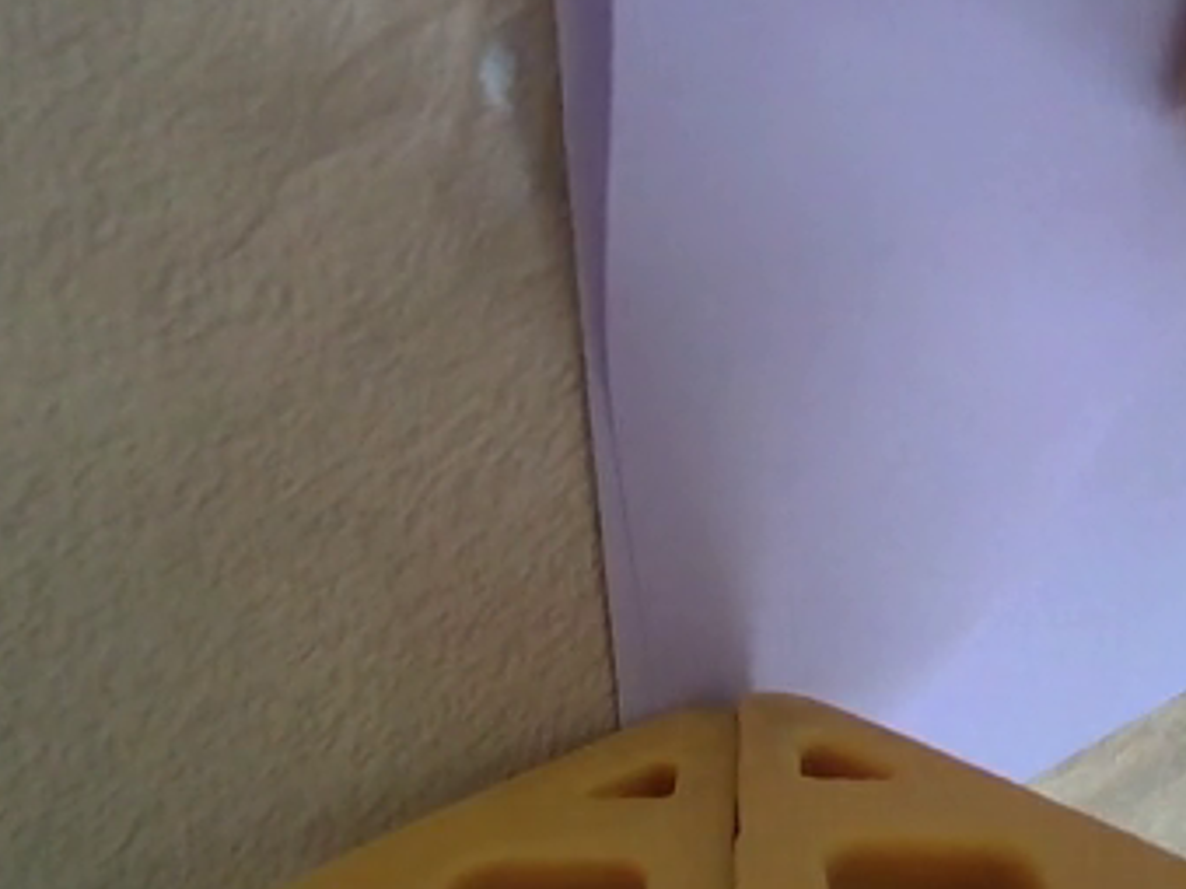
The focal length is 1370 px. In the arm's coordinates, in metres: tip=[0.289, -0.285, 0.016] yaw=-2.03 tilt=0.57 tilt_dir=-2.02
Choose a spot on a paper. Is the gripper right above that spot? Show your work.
Paper: at (984, 432)
Where the gripper would land: (724, 756)
Offset right in the picture ≈ 0.020 m
Offset up in the picture ≈ 0.021 m
Picture right, in the arm's axes = (cos(yaw), sin(yaw)) = (cos(-2.03), sin(-2.03)) = (-0.443, -0.896)
Picture up, in the arm's axes = (-sin(yaw), cos(yaw)) = (0.896, -0.443)
Move = offset right × picture right + offset up × picture up = 0.020 × (-0.443, -0.896) + 0.021 × (0.896, -0.443) = (0.010, -0.027) m
New position = tip + move = (0.289, -0.285) + (0.010, -0.027) = (0.299, -0.312) m
Length of the move = √(0.010² + (-0.027)²) = 0.029 m
Lined up (within 0.02 m)? 0.029 ≥ 0.02, so no
